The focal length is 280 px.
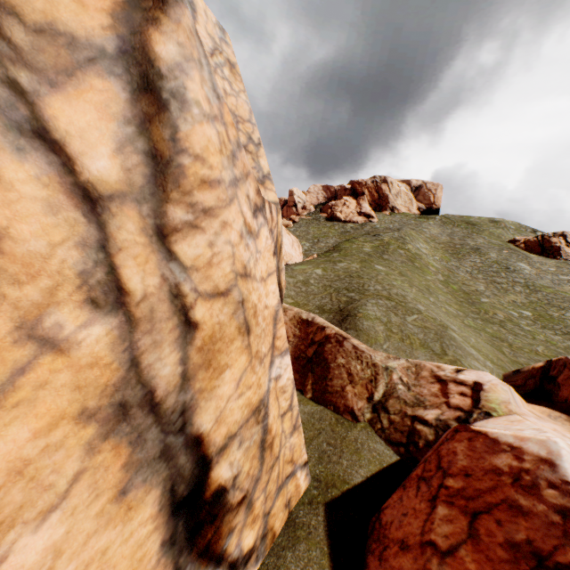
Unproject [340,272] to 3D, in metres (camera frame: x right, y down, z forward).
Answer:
(5.16, -1.20, 26.42)

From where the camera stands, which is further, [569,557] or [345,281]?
[345,281]

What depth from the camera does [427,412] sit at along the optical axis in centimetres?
1040

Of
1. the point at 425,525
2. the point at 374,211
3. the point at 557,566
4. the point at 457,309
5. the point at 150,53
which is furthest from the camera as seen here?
the point at 374,211

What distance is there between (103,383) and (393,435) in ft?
33.6

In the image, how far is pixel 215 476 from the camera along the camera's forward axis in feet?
16.4

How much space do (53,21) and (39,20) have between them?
115 mm

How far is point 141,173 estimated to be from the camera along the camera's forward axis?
3.44 meters

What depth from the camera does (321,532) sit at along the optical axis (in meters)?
7.48

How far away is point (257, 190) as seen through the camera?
604cm

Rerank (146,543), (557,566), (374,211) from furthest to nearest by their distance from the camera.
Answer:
(374,211)
(557,566)
(146,543)

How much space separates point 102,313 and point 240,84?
8.36 metres

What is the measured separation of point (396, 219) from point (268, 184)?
6857cm

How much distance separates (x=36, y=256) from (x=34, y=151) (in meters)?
0.93

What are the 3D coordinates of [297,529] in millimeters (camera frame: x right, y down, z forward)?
(323, 6571, 7660)

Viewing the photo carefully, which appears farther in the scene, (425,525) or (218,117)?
(425,525)

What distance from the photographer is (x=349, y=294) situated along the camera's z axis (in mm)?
21547

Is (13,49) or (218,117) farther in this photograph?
(218,117)

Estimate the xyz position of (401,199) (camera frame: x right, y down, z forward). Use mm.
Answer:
(31707, -23446, 77750)

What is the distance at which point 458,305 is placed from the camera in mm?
27188

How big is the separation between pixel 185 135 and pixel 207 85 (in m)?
0.95

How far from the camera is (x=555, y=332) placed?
2391 cm

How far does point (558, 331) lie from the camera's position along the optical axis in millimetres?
24078
